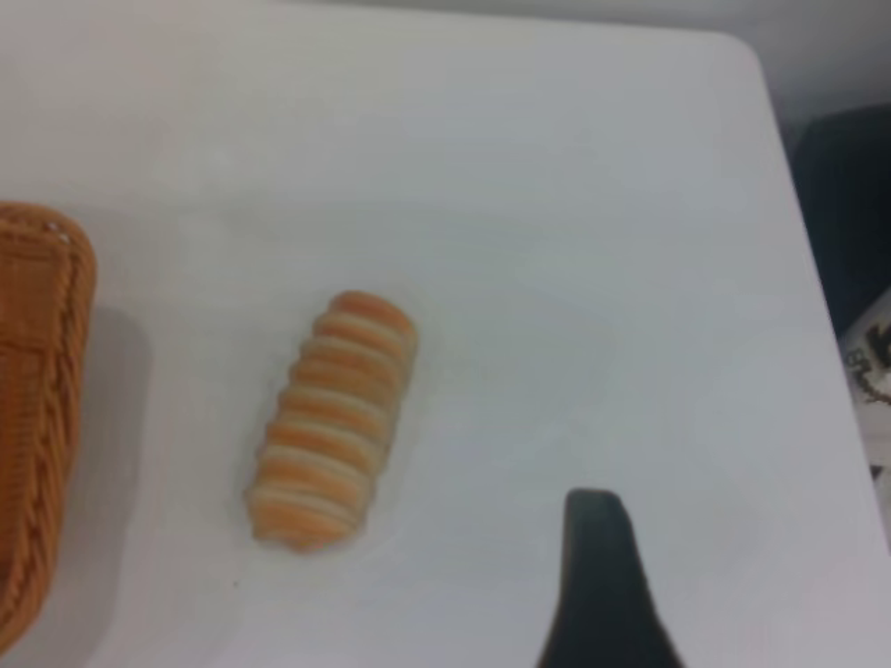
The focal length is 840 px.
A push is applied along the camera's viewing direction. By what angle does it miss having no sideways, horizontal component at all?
29 deg

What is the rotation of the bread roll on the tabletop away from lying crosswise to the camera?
77 deg

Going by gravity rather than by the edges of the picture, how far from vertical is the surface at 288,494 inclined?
75 deg

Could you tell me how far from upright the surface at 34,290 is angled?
25 deg

